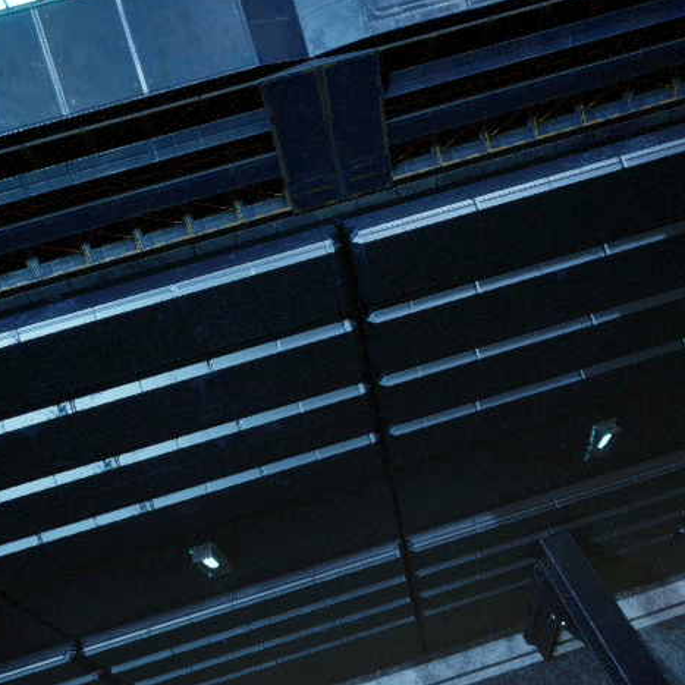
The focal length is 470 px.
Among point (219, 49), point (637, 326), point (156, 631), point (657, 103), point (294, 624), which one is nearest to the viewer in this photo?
point (219, 49)

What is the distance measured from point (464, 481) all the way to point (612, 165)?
4.97 m

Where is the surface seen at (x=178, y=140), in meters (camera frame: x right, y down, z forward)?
(-1.42, -1.73, 4.13)

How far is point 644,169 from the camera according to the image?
4.79m

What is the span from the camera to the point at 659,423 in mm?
7869

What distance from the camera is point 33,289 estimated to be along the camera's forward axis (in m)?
4.52

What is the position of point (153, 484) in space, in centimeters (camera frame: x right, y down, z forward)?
(-237, 179, 574)

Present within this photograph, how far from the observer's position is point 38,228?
4.22 meters

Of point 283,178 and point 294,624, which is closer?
point 283,178

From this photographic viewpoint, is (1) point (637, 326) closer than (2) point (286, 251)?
No

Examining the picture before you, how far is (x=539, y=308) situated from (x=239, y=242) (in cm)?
345

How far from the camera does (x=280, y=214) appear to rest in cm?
479

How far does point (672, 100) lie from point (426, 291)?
3028mm

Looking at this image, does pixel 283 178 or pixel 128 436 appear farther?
pixel 128 436

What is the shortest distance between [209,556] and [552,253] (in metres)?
6.28

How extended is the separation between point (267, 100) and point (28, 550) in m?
6.17

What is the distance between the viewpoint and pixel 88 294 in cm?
461

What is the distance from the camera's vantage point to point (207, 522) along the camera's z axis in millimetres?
6399

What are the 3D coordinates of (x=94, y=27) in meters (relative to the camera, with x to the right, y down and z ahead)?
(-2.01, -2.53, 3.92)

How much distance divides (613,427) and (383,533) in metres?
4.10

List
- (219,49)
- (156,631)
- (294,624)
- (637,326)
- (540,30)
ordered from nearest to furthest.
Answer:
(219,49)
(540,30)
(637,326)
(156,631)
(294,624)

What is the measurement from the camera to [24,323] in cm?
438

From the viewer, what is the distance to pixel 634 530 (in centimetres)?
962
